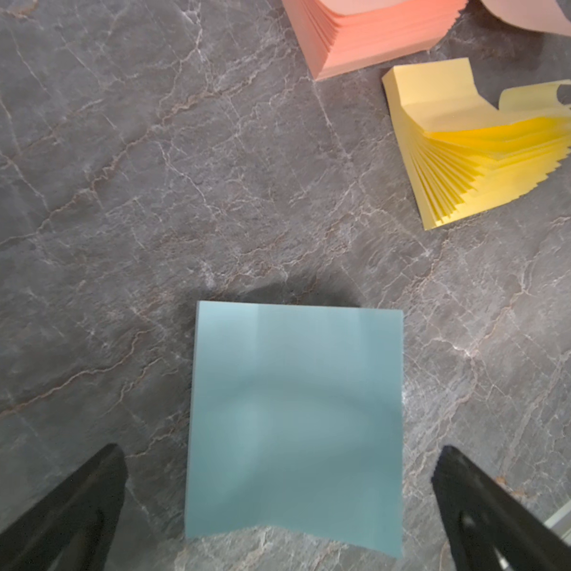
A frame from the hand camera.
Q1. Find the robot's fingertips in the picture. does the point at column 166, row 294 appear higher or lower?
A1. Higher

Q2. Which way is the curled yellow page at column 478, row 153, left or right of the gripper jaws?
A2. Right

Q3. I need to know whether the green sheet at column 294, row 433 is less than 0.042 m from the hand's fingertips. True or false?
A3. True

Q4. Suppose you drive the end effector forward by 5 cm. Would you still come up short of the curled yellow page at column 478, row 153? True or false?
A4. True

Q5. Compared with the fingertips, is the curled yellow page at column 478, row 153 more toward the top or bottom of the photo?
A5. Top

